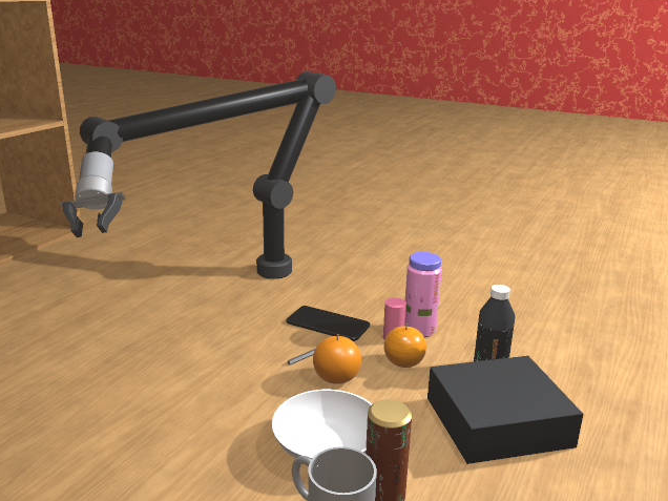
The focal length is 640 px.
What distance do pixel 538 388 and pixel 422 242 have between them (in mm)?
731

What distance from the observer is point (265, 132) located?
9.155ft

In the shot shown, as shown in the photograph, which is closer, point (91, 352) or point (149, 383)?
point (149, 383)

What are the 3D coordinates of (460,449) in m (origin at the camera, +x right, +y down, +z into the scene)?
(0.177, 0.278, 0.897)

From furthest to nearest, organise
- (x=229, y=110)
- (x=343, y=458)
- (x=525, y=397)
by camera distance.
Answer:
1. (x=229, y=110)
2. (x=525, y=397)
3. (x=343, y=458)

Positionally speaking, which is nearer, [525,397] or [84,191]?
[525,397]

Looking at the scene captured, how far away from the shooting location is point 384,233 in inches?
66.43

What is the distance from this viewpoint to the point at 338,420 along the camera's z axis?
0.948 metres

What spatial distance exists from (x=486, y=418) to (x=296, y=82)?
79.6cm

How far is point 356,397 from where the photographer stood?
0.949 m

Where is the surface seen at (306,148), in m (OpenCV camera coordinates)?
(-0.110, -0.404, 2.539)

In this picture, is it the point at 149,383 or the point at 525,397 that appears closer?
the point at 525,397

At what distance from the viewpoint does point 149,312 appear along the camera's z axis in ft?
4.141

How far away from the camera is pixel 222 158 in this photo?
237.8cm

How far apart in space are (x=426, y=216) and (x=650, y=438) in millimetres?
974

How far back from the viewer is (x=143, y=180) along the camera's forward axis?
209.6 cm

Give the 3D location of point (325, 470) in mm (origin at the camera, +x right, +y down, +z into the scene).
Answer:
(-11, 264, 772)

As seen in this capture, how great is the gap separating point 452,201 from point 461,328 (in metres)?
0.793

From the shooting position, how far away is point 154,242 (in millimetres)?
1602

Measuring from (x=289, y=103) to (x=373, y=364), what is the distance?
1.912 ft

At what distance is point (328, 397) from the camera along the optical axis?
96.2 cm

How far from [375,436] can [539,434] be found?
0.887ft

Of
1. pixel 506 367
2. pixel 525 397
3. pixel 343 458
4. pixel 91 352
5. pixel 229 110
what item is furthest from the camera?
pixel 229 110
